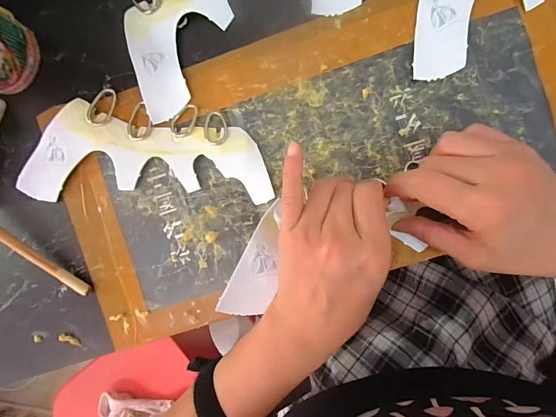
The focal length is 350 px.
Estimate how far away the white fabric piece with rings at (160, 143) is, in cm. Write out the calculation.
Opposite edges: (16, 184), (273, 187)
Physical span ≈ 21.7 cm
Span in the image = sqrt((273 - 16)^2 + (187 - 184)^2) = 257 px
Distance = focal length * physical span / span in the image = 350 * 21.7 / 257 = 29.6 cm
